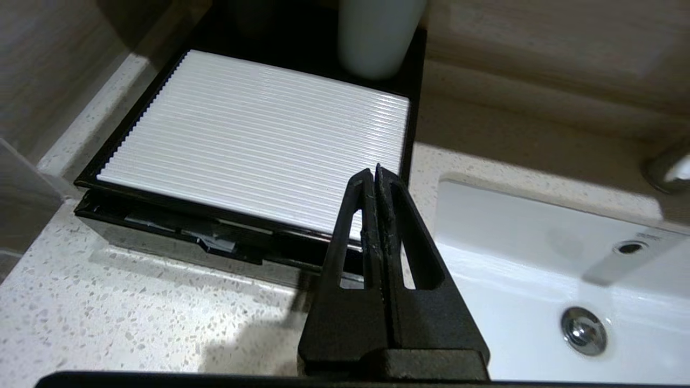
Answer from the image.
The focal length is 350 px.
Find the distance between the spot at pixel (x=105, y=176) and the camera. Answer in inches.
8.9
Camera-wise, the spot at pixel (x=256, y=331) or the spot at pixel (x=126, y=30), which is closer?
spot at pixel (x=256, y=331)
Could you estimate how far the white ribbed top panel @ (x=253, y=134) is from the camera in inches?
10.2
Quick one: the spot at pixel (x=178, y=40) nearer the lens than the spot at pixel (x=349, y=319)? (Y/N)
N
